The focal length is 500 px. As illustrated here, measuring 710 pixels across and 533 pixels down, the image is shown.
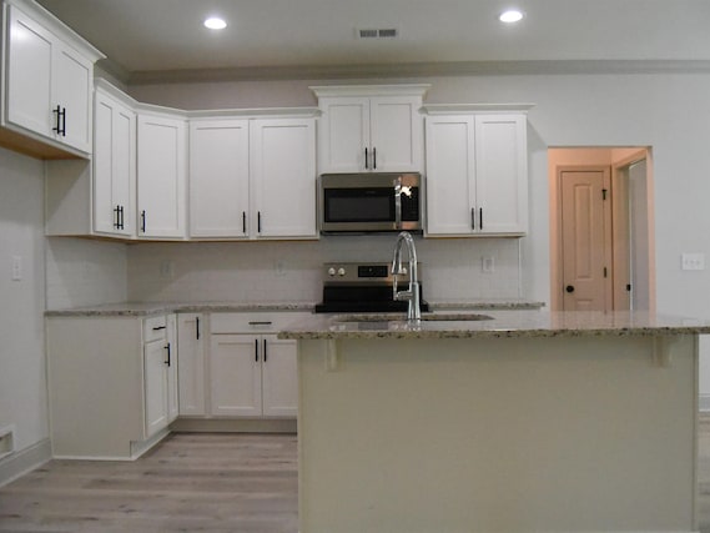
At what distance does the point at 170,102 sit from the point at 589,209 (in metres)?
4.11

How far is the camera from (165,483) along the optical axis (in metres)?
2.73

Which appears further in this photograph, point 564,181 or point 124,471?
point 564,181

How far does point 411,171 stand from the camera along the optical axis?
369 cm

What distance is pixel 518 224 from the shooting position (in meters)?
3.68

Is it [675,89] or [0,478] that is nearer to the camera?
[0,478]

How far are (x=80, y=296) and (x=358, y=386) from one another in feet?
7.80

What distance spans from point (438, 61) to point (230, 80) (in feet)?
5.49

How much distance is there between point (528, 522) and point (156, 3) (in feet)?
10.9

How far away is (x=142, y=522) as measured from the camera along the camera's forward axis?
2295 mm

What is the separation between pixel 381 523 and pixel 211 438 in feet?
6.16

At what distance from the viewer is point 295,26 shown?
10.9 feet

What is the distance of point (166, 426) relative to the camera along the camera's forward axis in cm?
347

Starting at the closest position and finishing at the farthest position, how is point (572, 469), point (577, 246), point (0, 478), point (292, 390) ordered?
point (572, 469) < point (0, 478) < point (292, 390) < point (577, 246)

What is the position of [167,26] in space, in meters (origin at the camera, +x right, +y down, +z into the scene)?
(-1.22, -1.56, 3.28)

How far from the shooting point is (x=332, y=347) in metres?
1.97

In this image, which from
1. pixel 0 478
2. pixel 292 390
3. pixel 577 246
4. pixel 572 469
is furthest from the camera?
pixel 577 246

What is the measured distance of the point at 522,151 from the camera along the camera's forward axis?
3.68 metres

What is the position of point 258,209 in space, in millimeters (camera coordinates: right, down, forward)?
(-716, -428, 3759)

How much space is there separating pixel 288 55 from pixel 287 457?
9.29 feet

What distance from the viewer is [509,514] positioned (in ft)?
6.49

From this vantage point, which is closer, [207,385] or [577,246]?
[207,385]

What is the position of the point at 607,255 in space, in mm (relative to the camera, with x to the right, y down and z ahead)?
(2552, -114, 5082)
